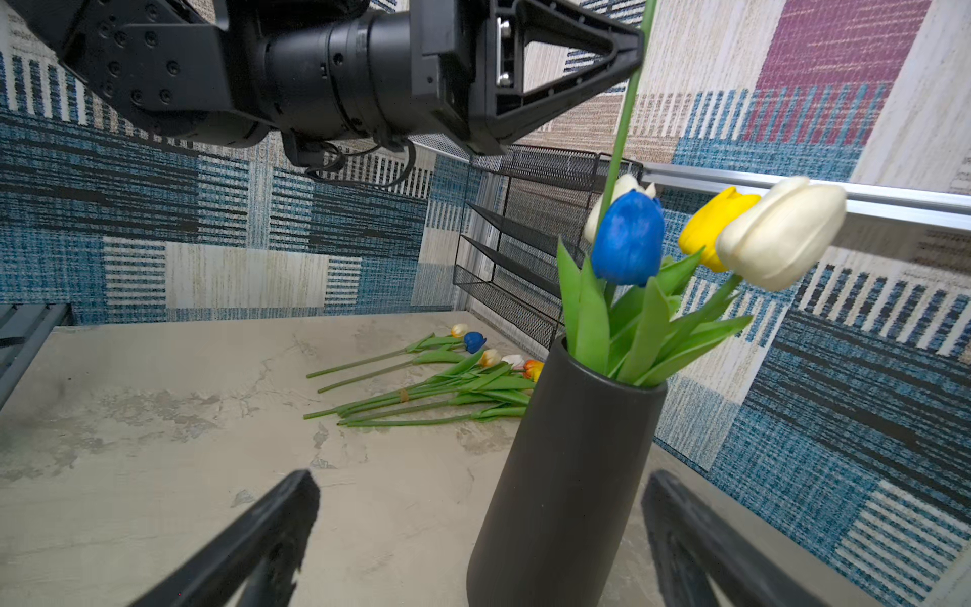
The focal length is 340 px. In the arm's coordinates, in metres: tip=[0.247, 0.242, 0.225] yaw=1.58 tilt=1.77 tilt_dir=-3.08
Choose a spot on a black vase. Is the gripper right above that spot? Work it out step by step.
Black vase: at (554, 523)
Where the gripper would land: below the image
Offset right in the image ≈ 0.070 m
Offset up in the image ≈ 0.089 m
Image right, in the arm's axes = (cos(yaw), sin(yaw)) = (cos(1.58), sin(1.58)) = (-0.009, 1.000)
Image up, in the arm's axes = (-sin(yaw), cos(yaw)) = (-1.000, -0.009)
Move = offset right × image right + offset up × image up = 0.070 × (-0.009, 1.000) + 0.089 × (-1.000, -0.009) = (-0.090, 0.069) m
Goal = tip + move = (0.247, 0.242) + (-0.090, 0.069) = (0.157, 0.311) m
Length of the move = √((-0.090)² + 0.069²) = 0.113 m
Lined up (within 0.02 m)? 0.113 ≥ 0.02, so no
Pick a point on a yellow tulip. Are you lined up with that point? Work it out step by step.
Yellow tulip: at (726, 207)
Where the gripper would land: below the image
Offset right in the image ≈ 0.120 m
Offset up in the image ≈ 0.117 m
Image right, in the arm's axes = (cos(yaw), sin(yaw)) = (cos(1.58), sin(1.58)) = (-0.009, 1.000)
Image up, in the arm's axes = (-sin(yaw), cos(yaw)) = (-1.000, -0.009)
Move = offset right × image right + offset up × image up = 0.120 × (-0.009, 1.000) + 0.117 × (-1.000, -0.009) = (-0.118, 0.119) m
Goal = tip + move = (0.247, 0.242) + (-0.118, 0.119) = (0.129, 0.361) m
Length of the move = √((-0.118)² + 0.119²) = 0.168 m
Lined up (within 0.02 m)? 0.168 ≥ 0.02, so no
